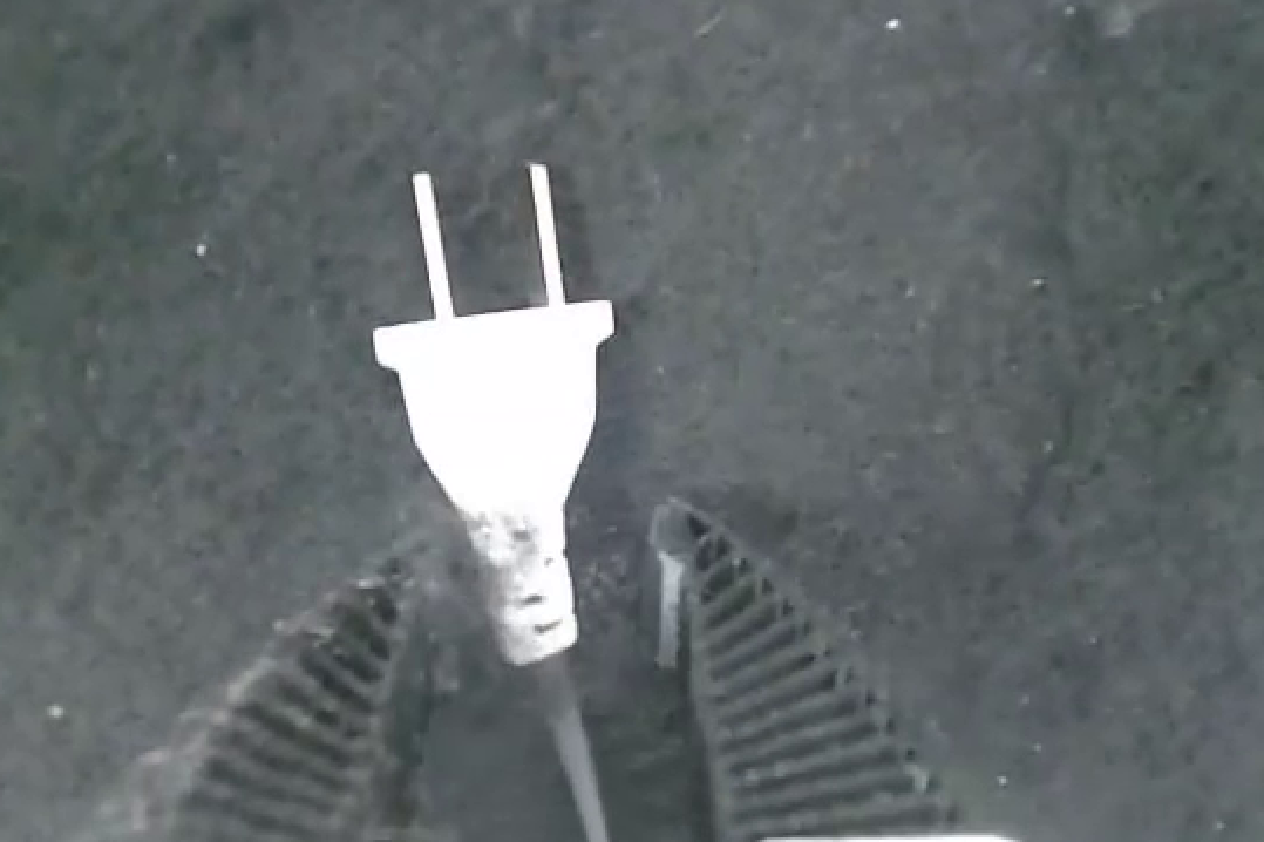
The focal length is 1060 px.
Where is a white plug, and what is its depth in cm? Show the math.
Position in the image: (503, 411)
Edges: (415, 445), (596, 366)
Size in the image = √((596 - 415)² + (445 - 366)²) = 197 px
Real size ≈ 2.1 cm
Distance = focal length × real size / size in the image = 1060 × 2.1 / 197 = 11.3 cm
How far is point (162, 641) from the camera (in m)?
0.12
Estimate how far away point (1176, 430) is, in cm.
13.0
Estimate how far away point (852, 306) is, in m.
0.12
